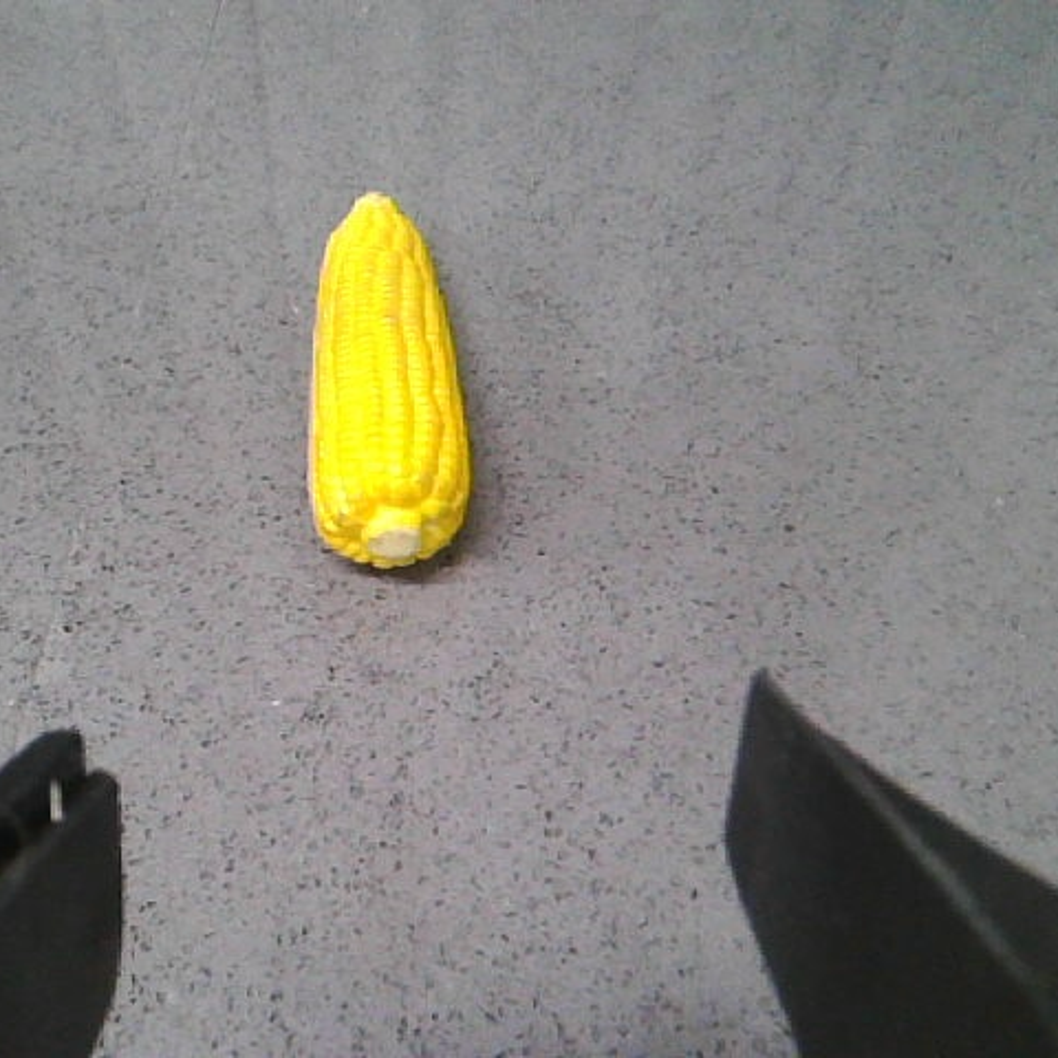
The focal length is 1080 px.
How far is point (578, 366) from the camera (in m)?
0.419
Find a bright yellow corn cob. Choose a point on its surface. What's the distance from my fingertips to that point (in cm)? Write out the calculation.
Where the fingertips would meet: pixel (424, 801), depth ≈ 11.7 cm
Bright yellow corn cob: pixel (391, 468), depth ≈ 32.5 cm
Ahead = object depth − fingertip depth = 32.5 − 11.7 = 20.8 cm
Right of the fingertips ≈ -0.5 cm
Down from the fingertips ≈ -4.2 cm
Straight-line distance = √(ahead² + right² + down²) = √(20.8² + (-0.5)² + (-4.2)²) = 21.2 cm
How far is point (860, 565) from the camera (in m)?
0.355
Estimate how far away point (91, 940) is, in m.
0.108
